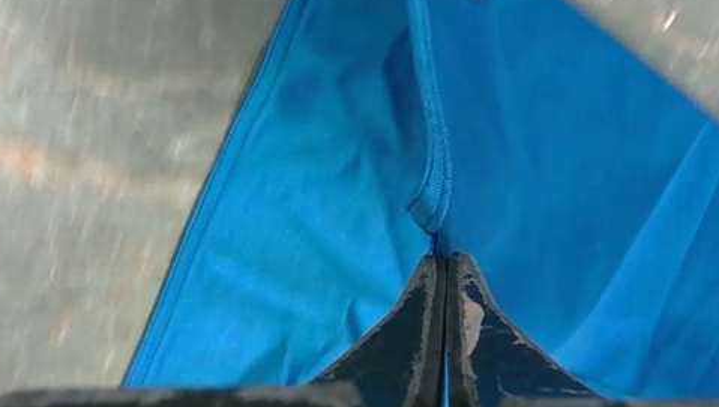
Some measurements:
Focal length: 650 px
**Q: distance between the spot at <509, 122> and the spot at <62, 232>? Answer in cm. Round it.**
17 cm

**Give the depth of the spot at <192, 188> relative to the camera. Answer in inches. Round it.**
9 in

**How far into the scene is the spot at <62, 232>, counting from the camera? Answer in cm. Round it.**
22 cm

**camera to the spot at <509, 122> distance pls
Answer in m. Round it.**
0.27 m

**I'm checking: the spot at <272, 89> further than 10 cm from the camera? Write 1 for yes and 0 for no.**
1

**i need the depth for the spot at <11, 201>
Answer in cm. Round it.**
21 cm

